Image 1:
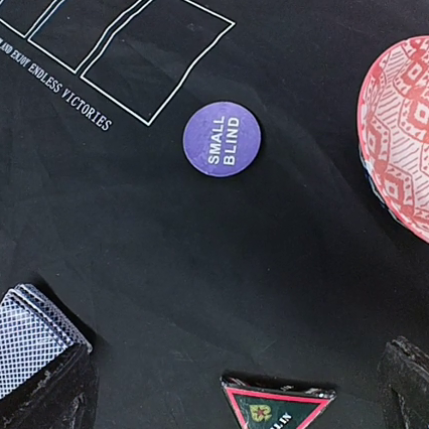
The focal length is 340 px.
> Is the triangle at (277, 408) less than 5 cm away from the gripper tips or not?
no
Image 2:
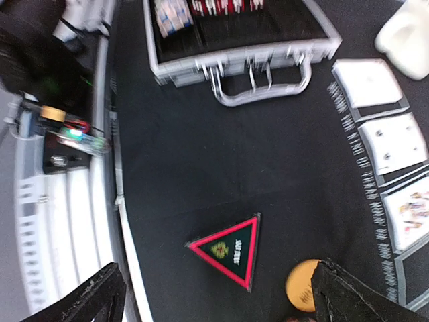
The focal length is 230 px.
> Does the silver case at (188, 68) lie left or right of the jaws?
left
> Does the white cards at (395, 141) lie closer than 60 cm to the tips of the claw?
yes
